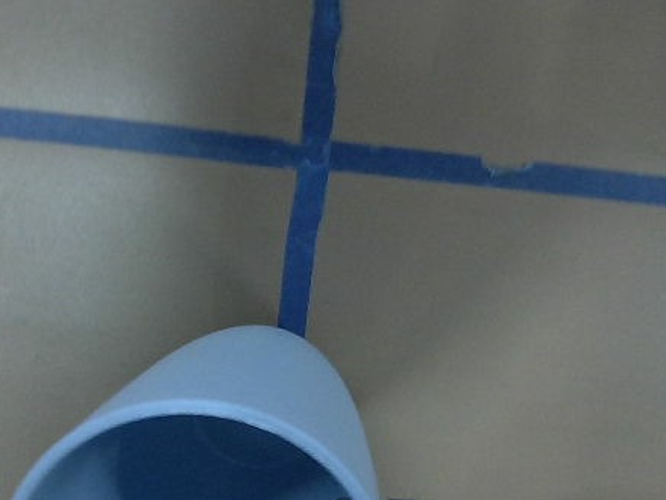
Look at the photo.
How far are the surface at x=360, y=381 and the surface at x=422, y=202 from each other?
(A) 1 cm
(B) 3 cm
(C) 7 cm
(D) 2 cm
C
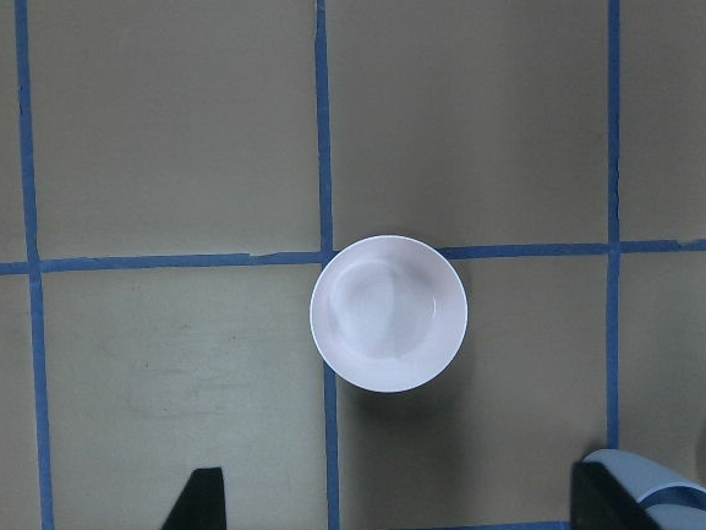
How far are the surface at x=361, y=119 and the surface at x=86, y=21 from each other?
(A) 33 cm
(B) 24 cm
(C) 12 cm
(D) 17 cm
B
